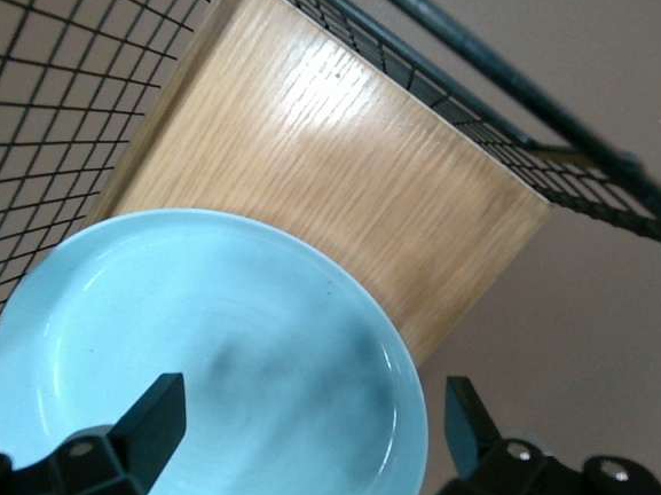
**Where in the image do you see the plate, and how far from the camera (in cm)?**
(209, 328), 18 cm

